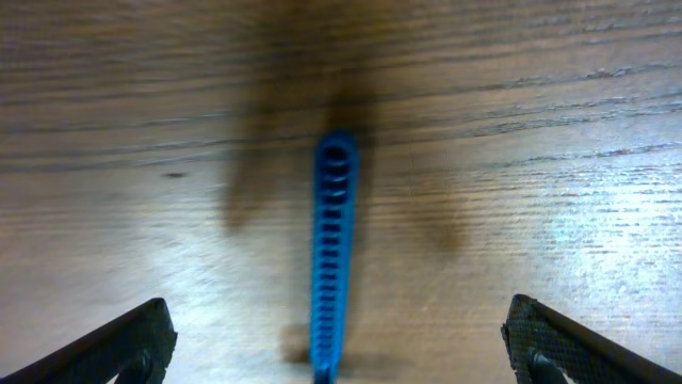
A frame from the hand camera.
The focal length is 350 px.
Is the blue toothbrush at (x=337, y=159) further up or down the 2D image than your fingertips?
In the 2D image, the blue toothbrush at (x=337, y=159) appears further up.
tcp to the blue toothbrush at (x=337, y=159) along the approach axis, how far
1.1 centimeters or so.
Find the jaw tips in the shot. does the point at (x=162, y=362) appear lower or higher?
In the shot, the point at (x=162, y=362) appears lower than the jaw tips.
